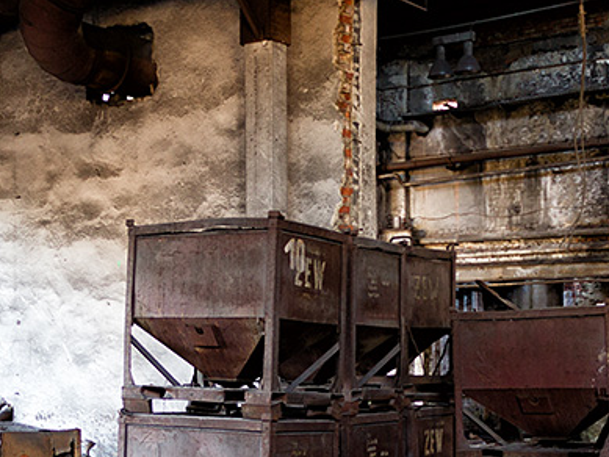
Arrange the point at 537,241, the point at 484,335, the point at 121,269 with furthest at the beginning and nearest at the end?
the point at 537,241, the point at 121,269, the point at 484,335

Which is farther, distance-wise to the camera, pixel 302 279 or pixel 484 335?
pixel 484 335

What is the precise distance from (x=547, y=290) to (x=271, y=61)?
23.9 feet

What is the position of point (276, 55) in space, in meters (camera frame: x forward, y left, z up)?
(9.07, 0.27, 1.53)

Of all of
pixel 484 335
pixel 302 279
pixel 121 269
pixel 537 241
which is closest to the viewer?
pixel 302 279

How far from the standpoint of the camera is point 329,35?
9.10 meters

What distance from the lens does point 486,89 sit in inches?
602

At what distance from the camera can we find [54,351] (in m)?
10.1

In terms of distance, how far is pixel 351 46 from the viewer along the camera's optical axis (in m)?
9.16

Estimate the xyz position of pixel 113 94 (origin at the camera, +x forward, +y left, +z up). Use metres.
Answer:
(9.88, 1.91, 1.32)

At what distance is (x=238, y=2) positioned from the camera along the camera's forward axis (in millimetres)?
8901

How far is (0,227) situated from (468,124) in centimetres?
764

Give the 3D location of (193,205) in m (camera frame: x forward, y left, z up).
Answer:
(9.42, 1.07, 0.21)

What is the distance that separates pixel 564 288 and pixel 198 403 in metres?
8.72

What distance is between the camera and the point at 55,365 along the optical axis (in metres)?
10.1

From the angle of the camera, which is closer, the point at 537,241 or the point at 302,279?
the point at 302,279

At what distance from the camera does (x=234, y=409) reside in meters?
7.15

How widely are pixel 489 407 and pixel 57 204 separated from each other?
196 inches

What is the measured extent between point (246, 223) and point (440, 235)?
9.04 meters

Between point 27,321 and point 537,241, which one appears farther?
point 537,241

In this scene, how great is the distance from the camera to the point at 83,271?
395 inches

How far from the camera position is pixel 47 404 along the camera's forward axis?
10093 mm

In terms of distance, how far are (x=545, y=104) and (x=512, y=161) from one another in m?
0.94
